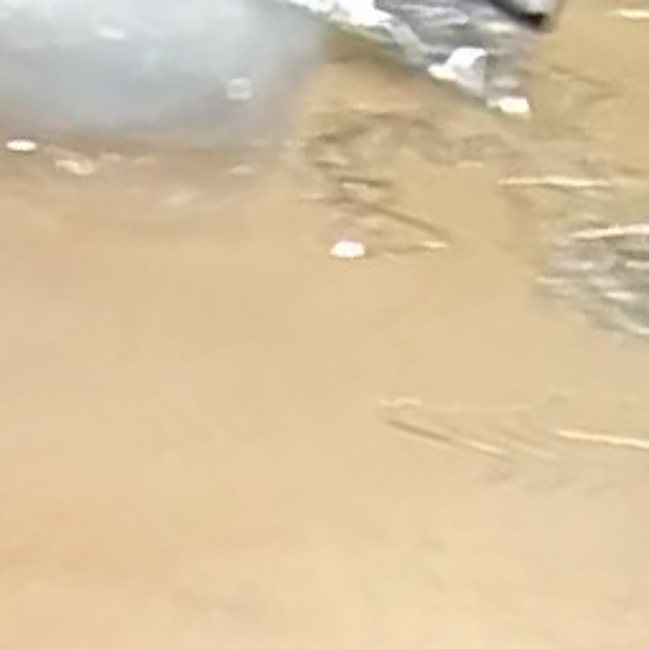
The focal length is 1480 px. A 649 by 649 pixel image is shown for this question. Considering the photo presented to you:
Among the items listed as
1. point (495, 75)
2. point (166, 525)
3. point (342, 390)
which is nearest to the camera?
point (166, 525)

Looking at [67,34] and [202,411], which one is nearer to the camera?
[202,411]

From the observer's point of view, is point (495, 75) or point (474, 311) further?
point (495, 75)

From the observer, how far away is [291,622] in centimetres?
34.9

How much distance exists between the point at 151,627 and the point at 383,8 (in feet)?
0.765

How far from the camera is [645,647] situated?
1.173 feet

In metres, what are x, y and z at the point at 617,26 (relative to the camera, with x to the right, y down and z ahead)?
(0.104, -0.106, 0.532)

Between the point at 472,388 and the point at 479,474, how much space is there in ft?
0.092

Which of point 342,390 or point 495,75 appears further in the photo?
point 495,75

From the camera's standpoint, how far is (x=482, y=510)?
14.97 inches

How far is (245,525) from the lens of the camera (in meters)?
0.365

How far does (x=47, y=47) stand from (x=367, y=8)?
0.106 m

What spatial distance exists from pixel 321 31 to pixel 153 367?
148 mm

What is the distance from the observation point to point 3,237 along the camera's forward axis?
41.8cm

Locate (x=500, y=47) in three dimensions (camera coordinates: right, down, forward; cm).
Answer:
(6.0, -9.5, 50.8)

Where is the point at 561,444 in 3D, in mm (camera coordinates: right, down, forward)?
(61, 31, 397)

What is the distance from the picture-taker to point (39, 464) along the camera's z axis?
1.194 ft

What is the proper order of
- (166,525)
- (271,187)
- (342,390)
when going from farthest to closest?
(271,187), (342,390), (166,525)

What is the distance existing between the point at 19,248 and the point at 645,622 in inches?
7.56

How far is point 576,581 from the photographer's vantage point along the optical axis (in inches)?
14.45

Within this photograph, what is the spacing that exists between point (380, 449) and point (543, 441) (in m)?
0.043

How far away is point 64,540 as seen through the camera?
35.2cm

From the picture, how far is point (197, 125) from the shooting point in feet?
1.473
